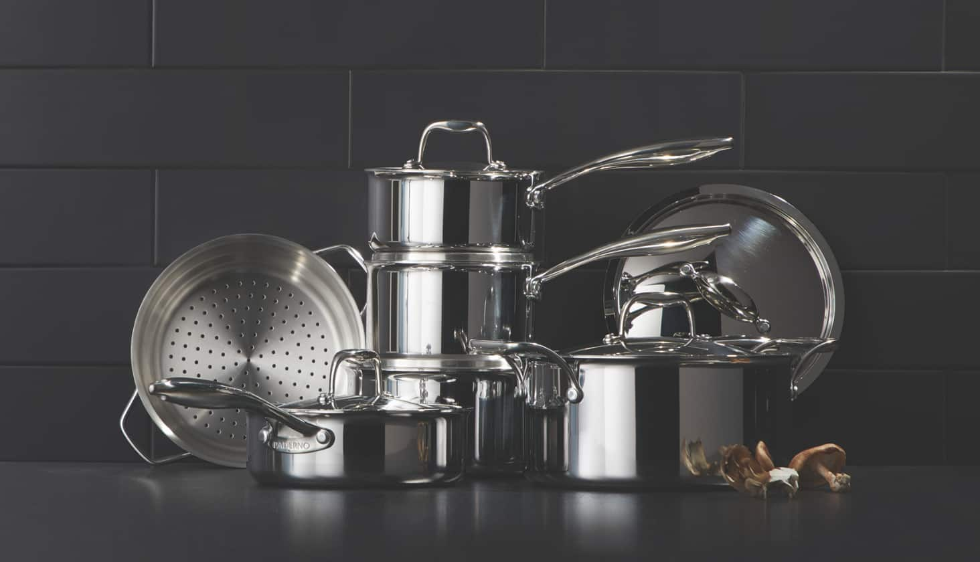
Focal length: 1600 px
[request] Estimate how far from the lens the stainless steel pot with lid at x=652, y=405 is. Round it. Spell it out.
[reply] One hundred thirty-eight centimetres.
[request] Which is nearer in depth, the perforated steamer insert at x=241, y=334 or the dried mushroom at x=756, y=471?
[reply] The dried mushroom.
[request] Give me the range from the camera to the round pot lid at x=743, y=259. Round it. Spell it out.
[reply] One hundred sixty-four centimetres.
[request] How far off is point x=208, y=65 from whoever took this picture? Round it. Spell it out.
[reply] One hundred sixty-eight centimetres.
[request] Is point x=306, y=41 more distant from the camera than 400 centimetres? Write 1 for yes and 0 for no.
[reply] 0
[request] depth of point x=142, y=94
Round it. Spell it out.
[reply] One hundred sixty-eight centimetres.
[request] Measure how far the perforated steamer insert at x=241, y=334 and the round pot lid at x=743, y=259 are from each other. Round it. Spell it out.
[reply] Fifty-two centimetres.
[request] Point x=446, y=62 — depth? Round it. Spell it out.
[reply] One hundred sixty-seven centimetres.
